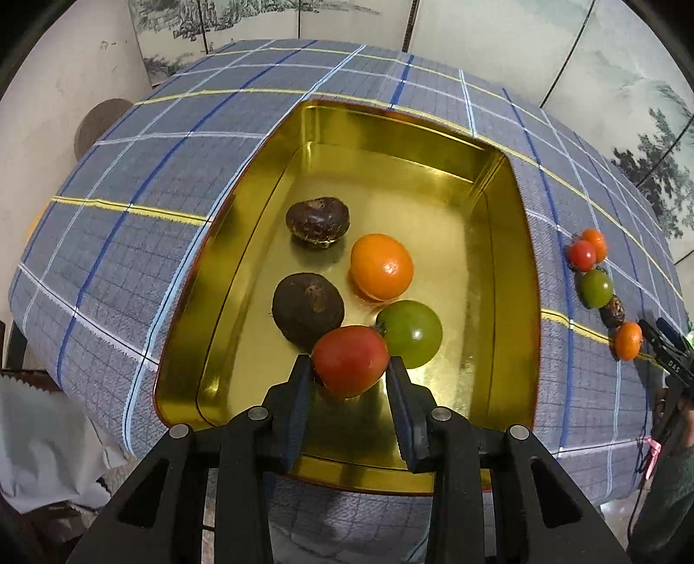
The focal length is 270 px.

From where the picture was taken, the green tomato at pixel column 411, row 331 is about 13 centimeters away.
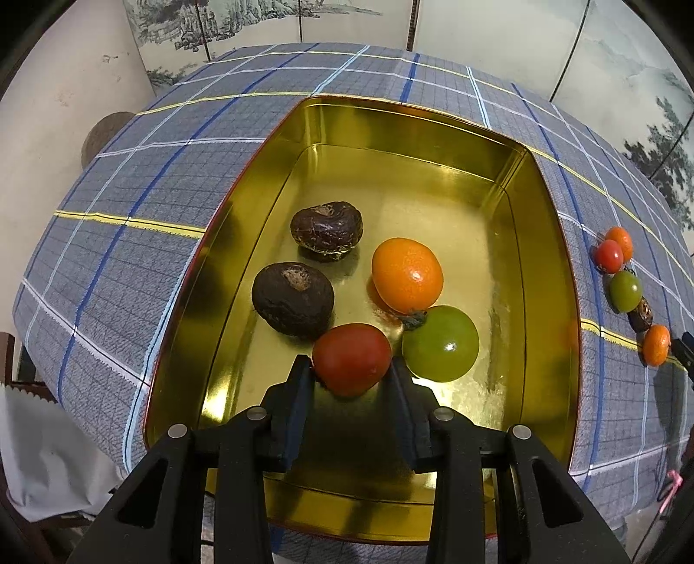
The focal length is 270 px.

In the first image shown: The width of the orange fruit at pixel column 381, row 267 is 4 centimeters.
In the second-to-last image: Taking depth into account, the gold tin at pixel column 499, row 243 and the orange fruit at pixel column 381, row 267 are 11 centimeters apart.
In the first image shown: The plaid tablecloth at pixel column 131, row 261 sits 16 centimeters from the camera.
